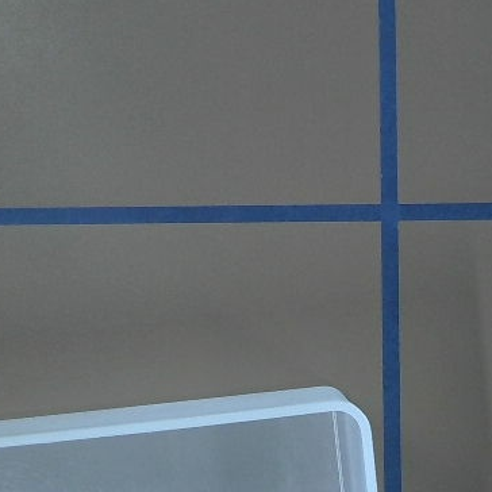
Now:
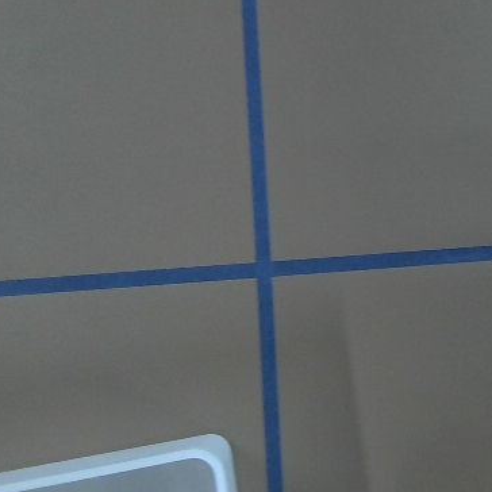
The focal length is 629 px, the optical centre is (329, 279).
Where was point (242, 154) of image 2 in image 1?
[373, 84]
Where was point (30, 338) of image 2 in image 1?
[140, 273]
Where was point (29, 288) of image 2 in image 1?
[140, 220]
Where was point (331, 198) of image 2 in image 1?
[469, 137]
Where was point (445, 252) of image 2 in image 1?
out of view
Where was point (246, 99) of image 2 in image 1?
[380, 22]
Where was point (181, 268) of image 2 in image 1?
[301, 207]
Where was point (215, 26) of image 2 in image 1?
out of view
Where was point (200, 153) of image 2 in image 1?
[327, 81]
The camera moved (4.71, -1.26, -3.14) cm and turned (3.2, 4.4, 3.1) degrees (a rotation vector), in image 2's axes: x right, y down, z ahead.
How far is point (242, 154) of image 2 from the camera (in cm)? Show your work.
Match in image 1: (373, 84)
Lens distortion: small
Corrected for the turn = (373, 84) rotated by (-3.2, -4.4, -3.1) degrees = (315, 121)
Shift in x = 315 - 242 = 73 px
Pixels from centre = 315 - 329 = -14 px
Depth = (focal length · move right - pixels from centre · move ahead) / shift = (629 · 4.71 - (-14) · (-3.14)) / 73 = (2962.59 - 43.96) / 73 = 2918.63 / 73 = 40.0 cm
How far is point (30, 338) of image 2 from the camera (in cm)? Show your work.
Match in image 1: (140, 273)
Lens distortion: small
Corrected for the turn = (140, 273) rotated by (-3.2, -4.4, -3.1) degrees = (87, 320)
Shift in x = 87 - 30 = 57 px
Pixels from centre = 87 - 329 = -242 px
Depth = (focal length · move right - pixels from centre · move ahead) / shift = (629 · 4.71 - (-242) · (-3.14)) / 57 = (2962.59 - 759.88) / 57 = 2202.71 / 57 = 38.6 cm
